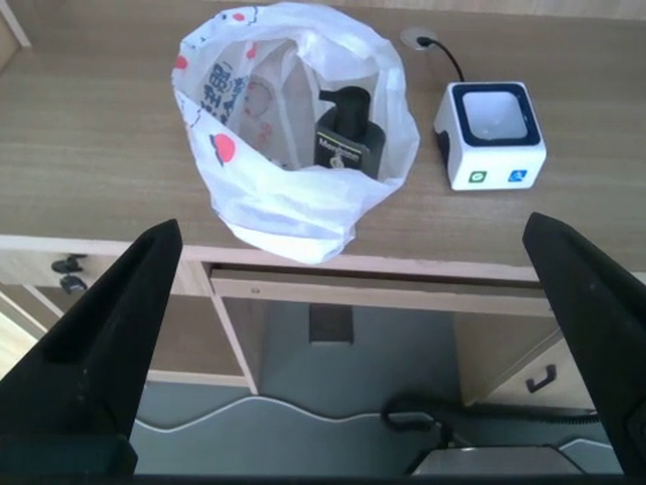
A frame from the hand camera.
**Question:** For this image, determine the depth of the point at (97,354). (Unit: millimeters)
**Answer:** 80 millimeters.

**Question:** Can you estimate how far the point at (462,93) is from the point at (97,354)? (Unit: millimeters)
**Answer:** 506 millimeters.

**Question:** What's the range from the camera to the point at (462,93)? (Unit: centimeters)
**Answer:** 50.6 centimeters.

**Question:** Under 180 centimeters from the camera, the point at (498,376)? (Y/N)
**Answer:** Y.

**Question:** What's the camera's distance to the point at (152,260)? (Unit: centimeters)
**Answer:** 10.6 centimeters.

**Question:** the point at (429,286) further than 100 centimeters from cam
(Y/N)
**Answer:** N.

